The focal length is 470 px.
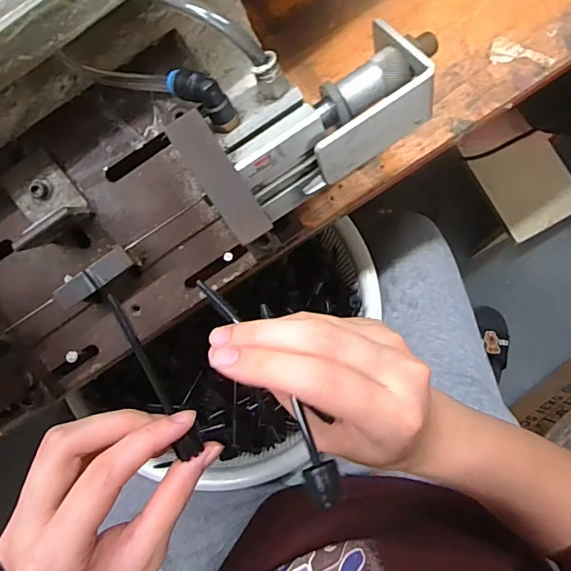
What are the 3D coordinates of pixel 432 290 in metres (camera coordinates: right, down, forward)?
(0.158, 0.005, 0.512)

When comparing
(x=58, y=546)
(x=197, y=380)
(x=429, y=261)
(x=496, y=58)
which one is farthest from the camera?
(x=429, y=261)

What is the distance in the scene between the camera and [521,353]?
1.017m

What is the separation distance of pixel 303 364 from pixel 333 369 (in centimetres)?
1.2

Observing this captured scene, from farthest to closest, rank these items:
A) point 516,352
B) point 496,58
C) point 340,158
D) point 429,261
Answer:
point 516,352 → point 429,261 → point 496,58 → point 340,158

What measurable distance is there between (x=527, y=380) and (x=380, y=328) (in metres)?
0.930

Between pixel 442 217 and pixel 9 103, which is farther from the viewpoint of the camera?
pixel 442 217

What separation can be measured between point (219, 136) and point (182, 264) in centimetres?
9.8

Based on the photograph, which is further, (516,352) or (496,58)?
(516,352)

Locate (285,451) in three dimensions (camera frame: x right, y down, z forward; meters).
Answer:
(0.000, 0.177, 0.505)

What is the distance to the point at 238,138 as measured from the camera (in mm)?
250

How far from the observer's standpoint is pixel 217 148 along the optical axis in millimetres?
237

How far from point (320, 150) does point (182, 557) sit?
40.2cm

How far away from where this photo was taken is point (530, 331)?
3.369 ft

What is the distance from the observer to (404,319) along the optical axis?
499mm

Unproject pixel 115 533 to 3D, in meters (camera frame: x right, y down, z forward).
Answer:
(-0.078, 0.114, 0.219)

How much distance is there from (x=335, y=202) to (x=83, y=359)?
20.3cm

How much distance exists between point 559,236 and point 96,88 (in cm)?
104.5

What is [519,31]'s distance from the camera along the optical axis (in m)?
0.336

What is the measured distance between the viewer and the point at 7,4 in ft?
0.679

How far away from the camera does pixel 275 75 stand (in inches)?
9.45

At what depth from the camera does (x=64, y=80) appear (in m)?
0.301

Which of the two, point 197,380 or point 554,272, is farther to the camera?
point 554,272
